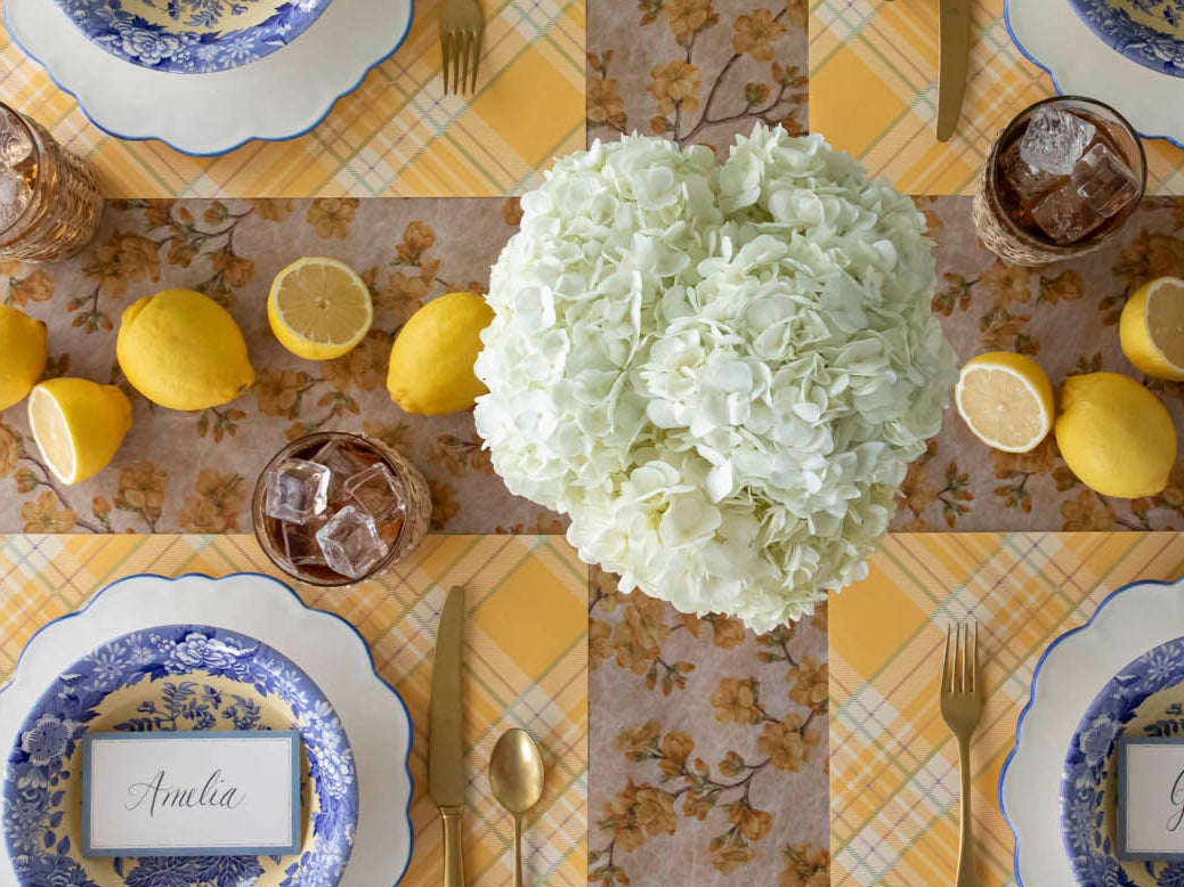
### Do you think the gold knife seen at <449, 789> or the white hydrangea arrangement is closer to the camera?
white hydrangea arrangement

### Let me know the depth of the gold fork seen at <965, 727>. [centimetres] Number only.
111.4

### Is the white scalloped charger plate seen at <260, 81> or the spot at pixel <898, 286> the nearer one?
spot at pixel <898, 286>

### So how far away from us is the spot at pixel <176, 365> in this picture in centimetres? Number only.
107.4

